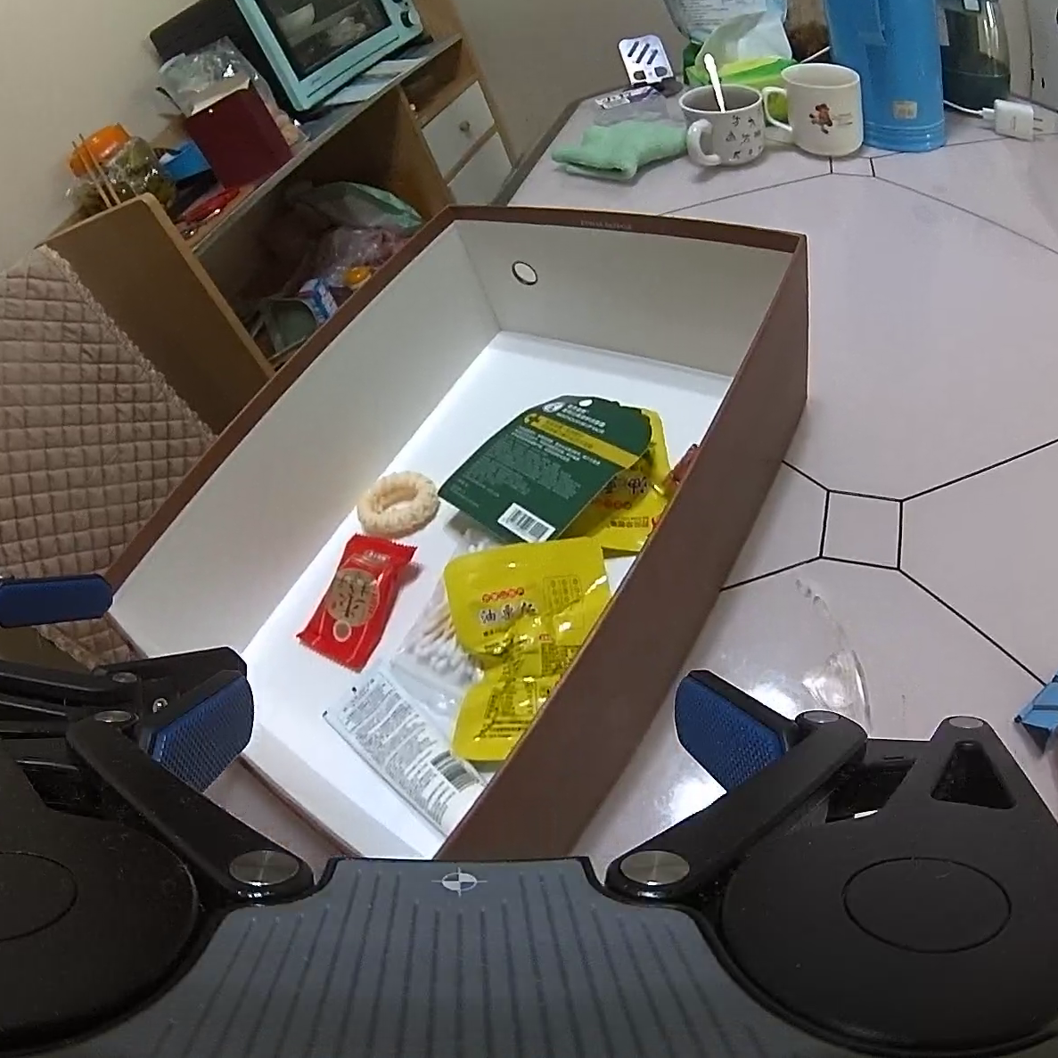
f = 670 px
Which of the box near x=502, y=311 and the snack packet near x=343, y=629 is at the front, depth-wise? The snack packet
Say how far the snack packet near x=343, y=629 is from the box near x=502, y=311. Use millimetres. 259 millimetres
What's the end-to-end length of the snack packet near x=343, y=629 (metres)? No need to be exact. 0.08 metres
